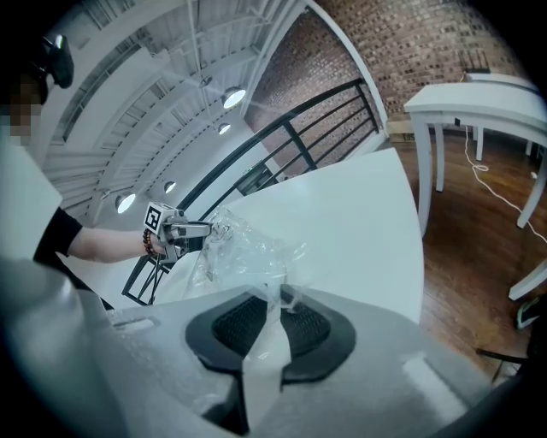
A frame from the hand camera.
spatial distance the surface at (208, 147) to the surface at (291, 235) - 21 feet
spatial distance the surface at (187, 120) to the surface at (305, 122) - 12 feet
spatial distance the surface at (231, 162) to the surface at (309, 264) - 4 feet
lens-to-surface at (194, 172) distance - 16 feet
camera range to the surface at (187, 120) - 10 feet
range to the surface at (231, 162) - 3 feet
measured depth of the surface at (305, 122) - 9 feet
